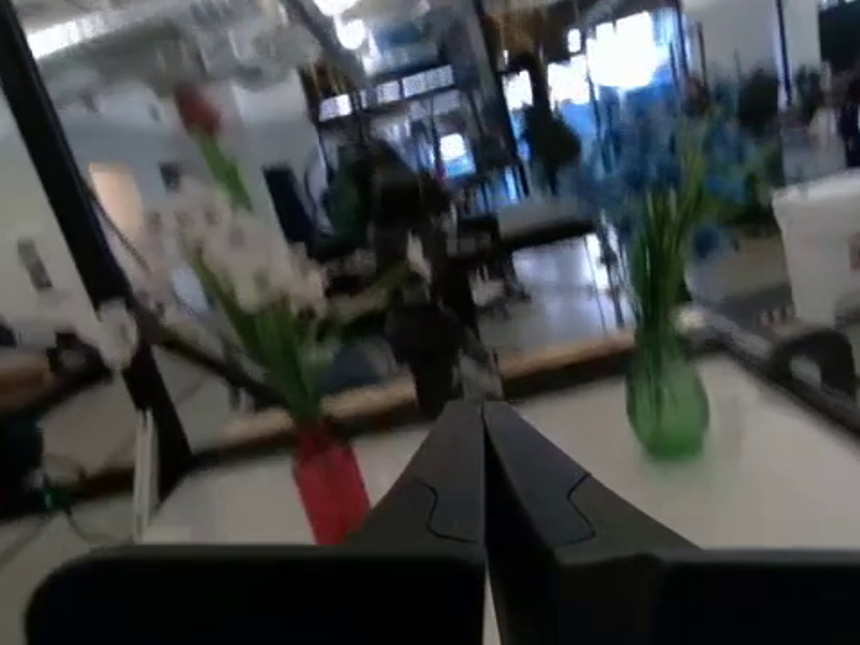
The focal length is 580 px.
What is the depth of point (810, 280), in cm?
263.6
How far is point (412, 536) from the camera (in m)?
0.06
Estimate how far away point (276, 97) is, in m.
5.21
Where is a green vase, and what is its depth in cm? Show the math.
Position in the image: (667, 404)
Edges: (668, 325), (668, 459)
Size in pixels = 459 - 325 = 134 px
True size ≈ 12.6 cm
Distance from the camera = focal length * true size / size in pixels = 580 * 12.6 / 134 = 54.5 cm
